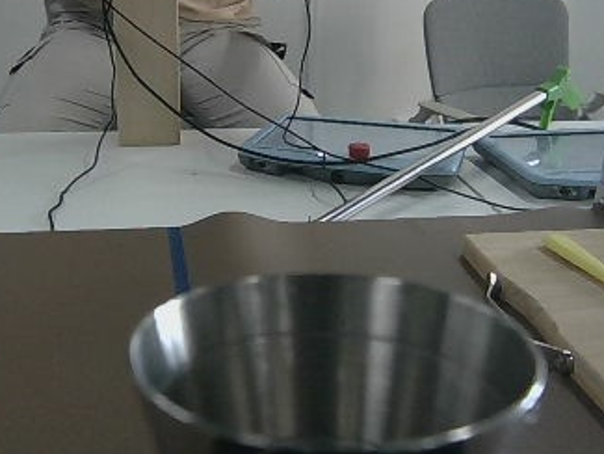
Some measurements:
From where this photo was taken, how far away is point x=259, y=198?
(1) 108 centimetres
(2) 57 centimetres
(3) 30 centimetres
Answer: 1
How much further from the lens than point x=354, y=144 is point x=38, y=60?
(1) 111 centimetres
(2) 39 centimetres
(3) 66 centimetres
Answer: 2
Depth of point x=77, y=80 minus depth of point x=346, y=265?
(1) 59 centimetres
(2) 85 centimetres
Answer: 2
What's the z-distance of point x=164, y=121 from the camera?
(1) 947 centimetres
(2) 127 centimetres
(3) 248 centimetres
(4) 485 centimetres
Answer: 2
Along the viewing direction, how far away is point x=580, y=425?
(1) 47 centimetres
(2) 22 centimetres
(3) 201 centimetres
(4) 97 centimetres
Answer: 1
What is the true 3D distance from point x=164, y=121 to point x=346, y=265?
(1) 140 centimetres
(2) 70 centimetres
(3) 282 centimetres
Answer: 2
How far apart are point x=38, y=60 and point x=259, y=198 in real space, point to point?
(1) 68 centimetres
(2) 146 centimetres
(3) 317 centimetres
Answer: 1
